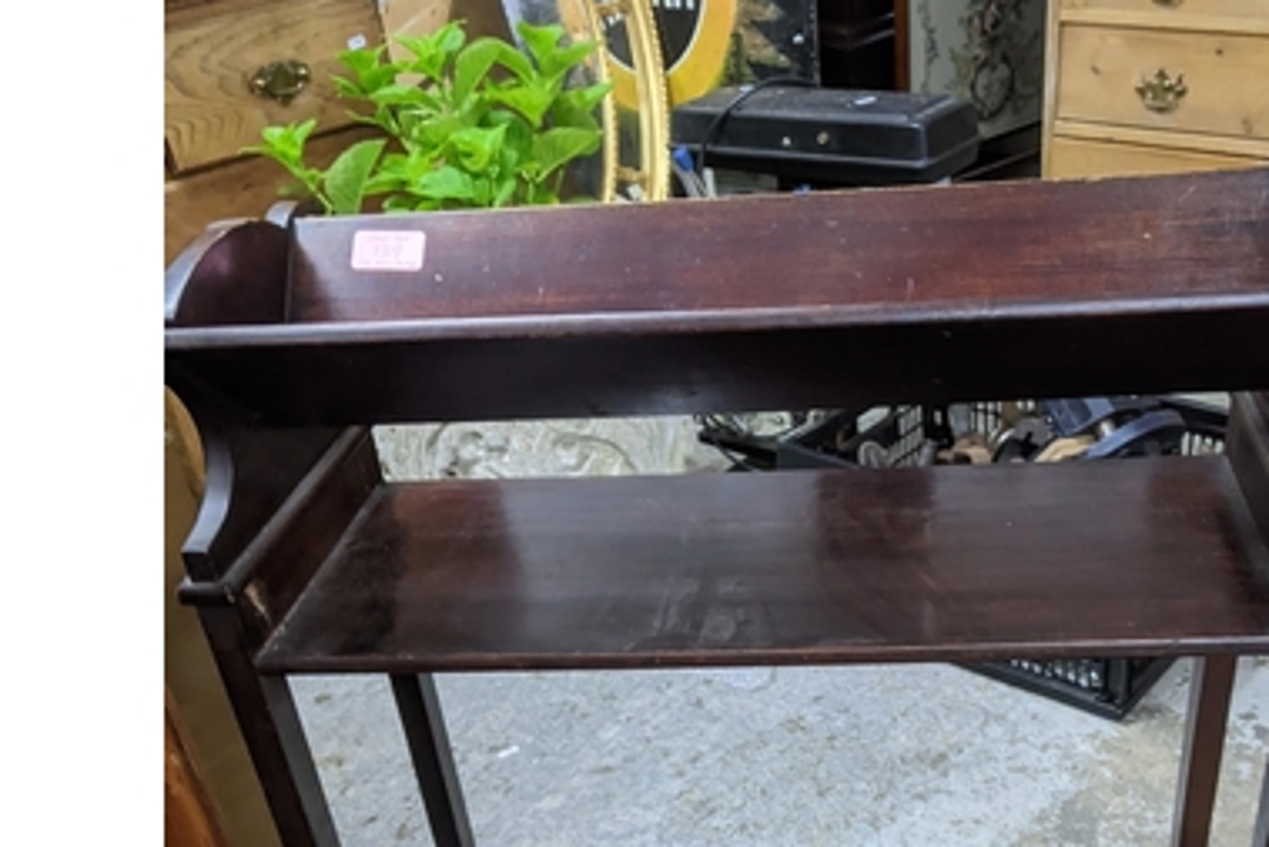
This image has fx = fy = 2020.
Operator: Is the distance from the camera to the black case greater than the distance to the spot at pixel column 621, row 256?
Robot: Yes
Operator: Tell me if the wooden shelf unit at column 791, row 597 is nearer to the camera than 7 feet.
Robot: Yes
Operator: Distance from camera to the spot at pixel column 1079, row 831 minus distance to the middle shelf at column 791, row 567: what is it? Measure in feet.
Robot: 2 feet
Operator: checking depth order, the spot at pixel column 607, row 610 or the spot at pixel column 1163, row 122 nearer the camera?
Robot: The spot at pixel column 607, row 610
